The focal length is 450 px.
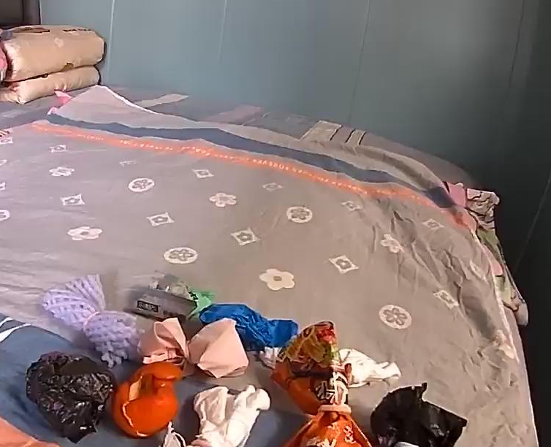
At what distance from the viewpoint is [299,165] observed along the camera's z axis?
97.3cm

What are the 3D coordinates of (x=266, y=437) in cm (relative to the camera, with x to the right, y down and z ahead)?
(-0.3, 17.0, 33.3)

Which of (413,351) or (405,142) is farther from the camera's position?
(405,142)

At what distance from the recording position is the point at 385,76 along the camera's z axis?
5.681 feet

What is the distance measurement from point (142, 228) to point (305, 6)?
57.95 inches

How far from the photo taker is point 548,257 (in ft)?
4.687

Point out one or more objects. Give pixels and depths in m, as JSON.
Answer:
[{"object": "blue glove", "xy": [251, 325], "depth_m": 0.423}, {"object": "bedspread", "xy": [104, 212], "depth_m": 0.671}]

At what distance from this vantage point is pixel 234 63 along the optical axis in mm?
1911

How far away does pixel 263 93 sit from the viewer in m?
1.920

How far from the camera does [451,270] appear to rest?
26.35 inches

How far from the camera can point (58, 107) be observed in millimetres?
1155

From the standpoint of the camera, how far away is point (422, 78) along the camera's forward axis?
1.682 meters

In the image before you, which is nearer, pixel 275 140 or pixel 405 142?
pixel 275 140

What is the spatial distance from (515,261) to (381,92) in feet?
2.902

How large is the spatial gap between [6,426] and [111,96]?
111.2 centimetres

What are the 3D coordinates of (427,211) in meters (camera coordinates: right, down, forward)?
(0.293, -0.034, 0.836)

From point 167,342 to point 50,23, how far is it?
2402 millimetres

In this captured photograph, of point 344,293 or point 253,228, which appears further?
point 253,228
